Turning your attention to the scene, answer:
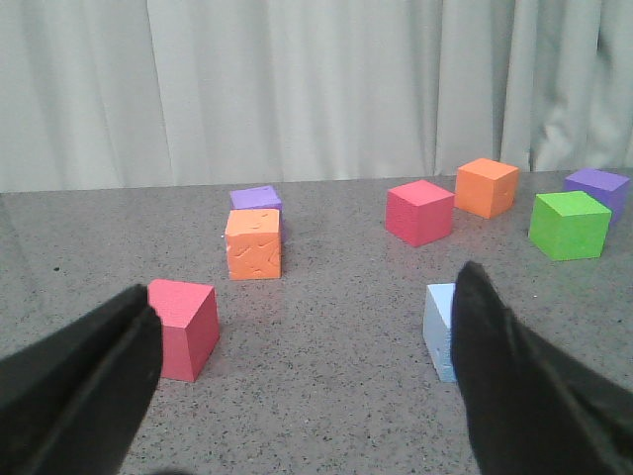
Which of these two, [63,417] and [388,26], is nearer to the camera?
[63,417]

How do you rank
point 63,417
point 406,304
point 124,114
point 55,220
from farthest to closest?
point 124,114
point 55,220
point 406,304
point 63,417

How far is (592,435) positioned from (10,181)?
95.0cm

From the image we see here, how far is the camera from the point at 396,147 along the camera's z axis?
0.811 meters

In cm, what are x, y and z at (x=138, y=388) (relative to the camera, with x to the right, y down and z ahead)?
(-3.4, 3.3, 9.4)

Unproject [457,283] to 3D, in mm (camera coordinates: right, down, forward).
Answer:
(32, 15, 110)

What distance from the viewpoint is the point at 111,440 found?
0.084 m

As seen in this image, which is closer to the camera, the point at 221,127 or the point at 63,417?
the point at 63,417

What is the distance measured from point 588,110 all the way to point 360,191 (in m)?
0.393

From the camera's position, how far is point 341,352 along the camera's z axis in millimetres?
460

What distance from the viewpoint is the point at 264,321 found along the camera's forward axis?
0.505 m

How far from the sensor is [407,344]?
466 millimetres

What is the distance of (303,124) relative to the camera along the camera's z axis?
79.5 centimetres

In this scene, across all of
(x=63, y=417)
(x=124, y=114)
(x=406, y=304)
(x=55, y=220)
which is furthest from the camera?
(x=124, y=114)

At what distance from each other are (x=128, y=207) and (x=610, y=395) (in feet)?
2.529

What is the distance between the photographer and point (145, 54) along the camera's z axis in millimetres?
742

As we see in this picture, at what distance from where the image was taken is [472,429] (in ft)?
0.323

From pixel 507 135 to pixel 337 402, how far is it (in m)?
0.570

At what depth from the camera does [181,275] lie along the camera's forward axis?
0.584 metres

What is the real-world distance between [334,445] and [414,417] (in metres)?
0.069

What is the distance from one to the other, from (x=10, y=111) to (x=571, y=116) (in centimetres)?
90.1

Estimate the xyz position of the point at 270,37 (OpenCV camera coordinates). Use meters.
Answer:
(-0.071, -0.271, 0.739)

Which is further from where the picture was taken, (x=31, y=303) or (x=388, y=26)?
(x=388, y=26)
